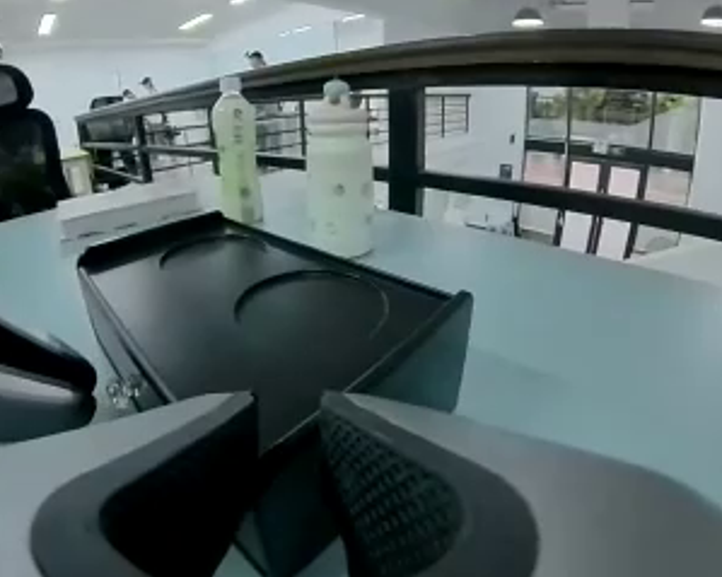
Input: The point at [476, 235] — depth in centimeters?
Output: 52.3 centimeters
Input: Estimate the camera's range to the point at [264, 13]. Answer in centimeters.
Output: 515.3 centimeters
Input: Which is farther from the spot the photo was taken from, the point at [416, 225] or the point at [42, 199]?
Output: the point at [42, 199]
Input: how far away is the point at [216, 341] from the camera in this shot
Answer in centimeters.
Output: 17.8 centimeters
Input: distance from camera to the point at [276, 360] in centimeters?
Output: 17.0 centimeters
